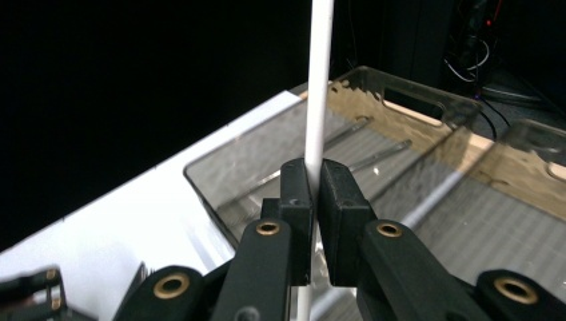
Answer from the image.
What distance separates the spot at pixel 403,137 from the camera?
It's about 14.4 in away.
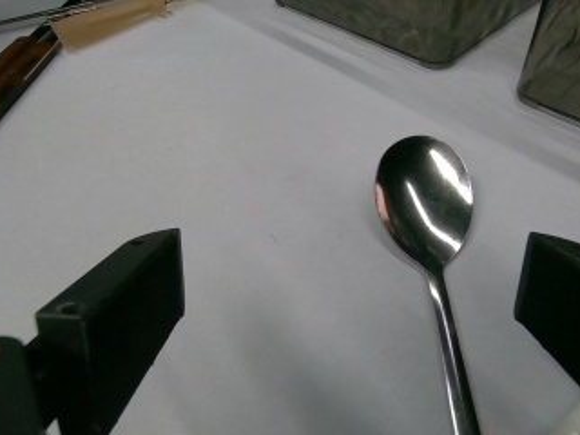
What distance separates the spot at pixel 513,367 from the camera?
It's about 4.4 in away.
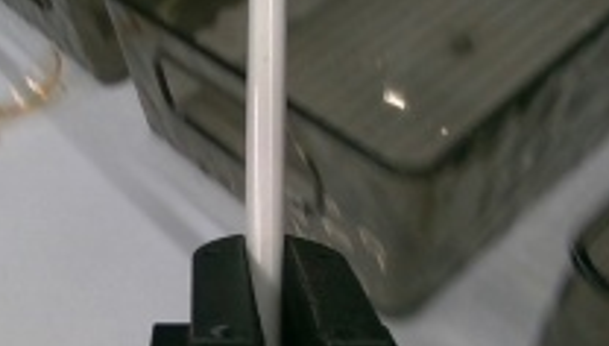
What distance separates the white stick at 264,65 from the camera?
It's about 3.6 in away.
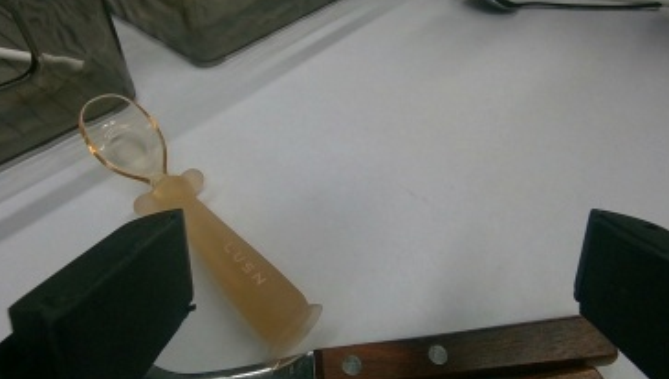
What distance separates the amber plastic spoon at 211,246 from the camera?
It's about 5.2 in away.
